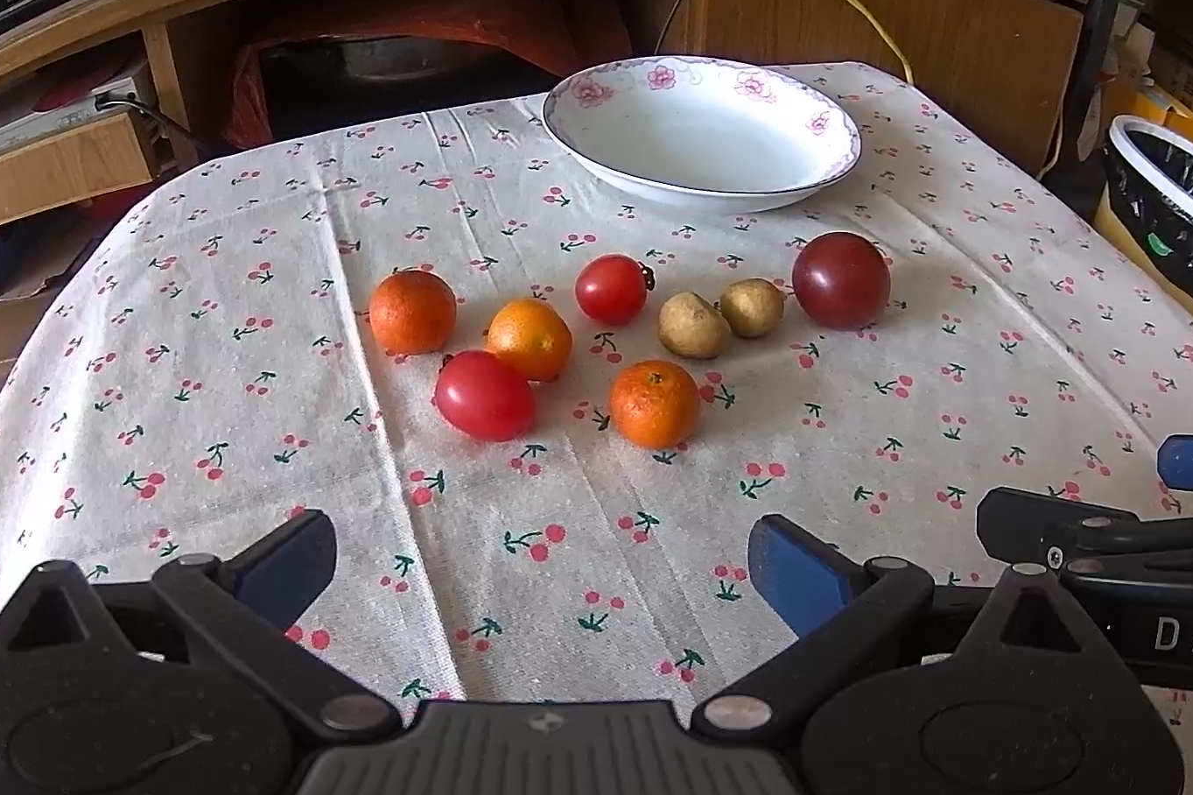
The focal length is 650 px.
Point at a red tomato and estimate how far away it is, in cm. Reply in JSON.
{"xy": [484, 397], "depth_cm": 21.2}
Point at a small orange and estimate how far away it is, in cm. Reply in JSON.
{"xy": [528, 334], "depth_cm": 22.7}
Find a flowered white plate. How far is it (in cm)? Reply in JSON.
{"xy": [693, 132], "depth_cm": 37.9}
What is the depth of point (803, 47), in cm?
45.4
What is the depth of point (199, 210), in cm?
34.5
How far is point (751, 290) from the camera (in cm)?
24.9
